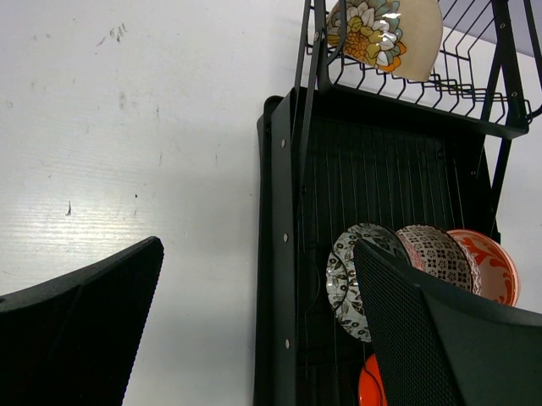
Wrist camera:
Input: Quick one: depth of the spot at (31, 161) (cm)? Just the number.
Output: 33.0
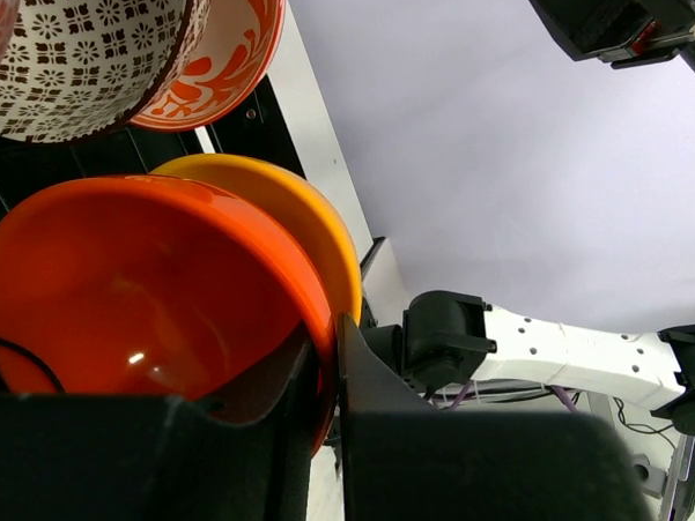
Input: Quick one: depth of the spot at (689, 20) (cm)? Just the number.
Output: 20.1
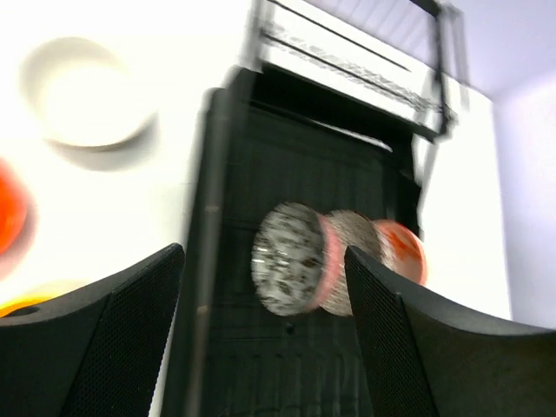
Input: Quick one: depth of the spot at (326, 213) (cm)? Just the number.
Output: 47.2
